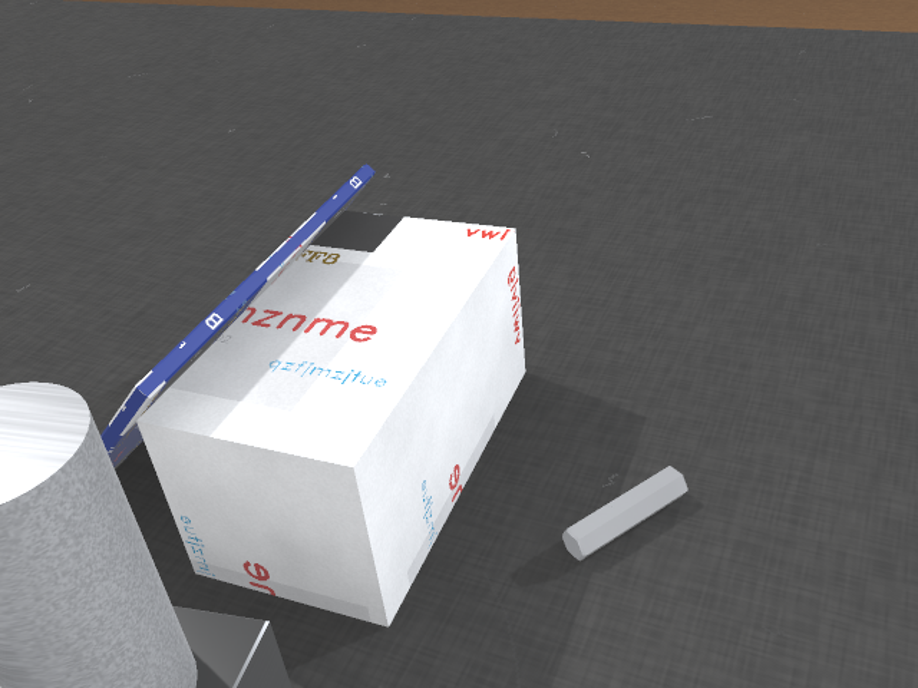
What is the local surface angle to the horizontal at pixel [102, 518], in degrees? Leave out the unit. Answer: 90
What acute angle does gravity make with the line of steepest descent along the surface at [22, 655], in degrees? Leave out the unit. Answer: 0
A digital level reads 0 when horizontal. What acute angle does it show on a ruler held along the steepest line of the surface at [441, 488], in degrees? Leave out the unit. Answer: 90
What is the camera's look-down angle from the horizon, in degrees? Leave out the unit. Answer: 35
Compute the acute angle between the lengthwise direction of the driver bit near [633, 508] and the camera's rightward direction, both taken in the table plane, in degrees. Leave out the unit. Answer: 35
